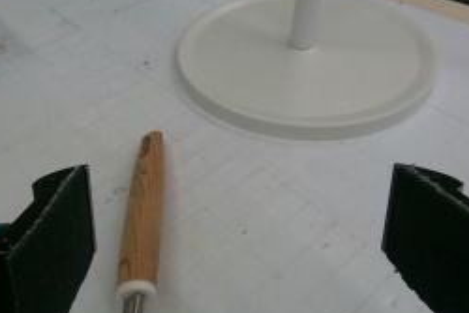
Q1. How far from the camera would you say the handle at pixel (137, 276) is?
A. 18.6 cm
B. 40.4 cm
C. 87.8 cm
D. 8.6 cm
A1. A

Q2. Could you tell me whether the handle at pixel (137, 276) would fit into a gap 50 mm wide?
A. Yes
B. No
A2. A

